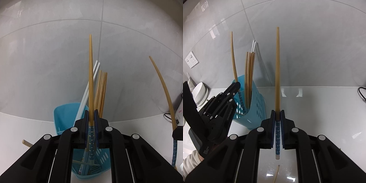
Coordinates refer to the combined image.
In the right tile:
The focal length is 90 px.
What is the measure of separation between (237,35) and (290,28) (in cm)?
16.3

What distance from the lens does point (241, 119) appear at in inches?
7.34

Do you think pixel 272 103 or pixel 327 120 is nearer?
pixel 327 120

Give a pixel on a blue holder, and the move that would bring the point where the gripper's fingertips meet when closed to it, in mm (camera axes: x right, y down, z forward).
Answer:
[253, 101], offset (-61, -11, 93)

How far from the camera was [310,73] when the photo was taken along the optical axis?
0.289 m

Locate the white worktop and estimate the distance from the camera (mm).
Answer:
[325, 112], 260 mm

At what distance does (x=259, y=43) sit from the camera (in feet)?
0.757

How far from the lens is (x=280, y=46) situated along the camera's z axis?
0.230 m

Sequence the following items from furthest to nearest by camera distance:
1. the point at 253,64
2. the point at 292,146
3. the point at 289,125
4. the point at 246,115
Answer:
the point at 253,64 > the point at 246,115 > the point at 289,125 > the point at 292,146

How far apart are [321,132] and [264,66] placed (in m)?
0.296

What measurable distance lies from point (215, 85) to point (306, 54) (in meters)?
0.554

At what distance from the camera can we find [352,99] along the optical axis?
0.251 meters

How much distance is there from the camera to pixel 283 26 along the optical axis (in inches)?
7.05

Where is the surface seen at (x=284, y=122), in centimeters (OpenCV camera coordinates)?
(1.1, 3.4, 8.9)

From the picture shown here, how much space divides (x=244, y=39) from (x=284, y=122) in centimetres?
25.9

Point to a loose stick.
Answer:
(276, 172)

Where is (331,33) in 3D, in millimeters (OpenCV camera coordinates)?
(151, -157, 155)

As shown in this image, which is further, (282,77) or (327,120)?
(282,77)

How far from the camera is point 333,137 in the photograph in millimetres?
201
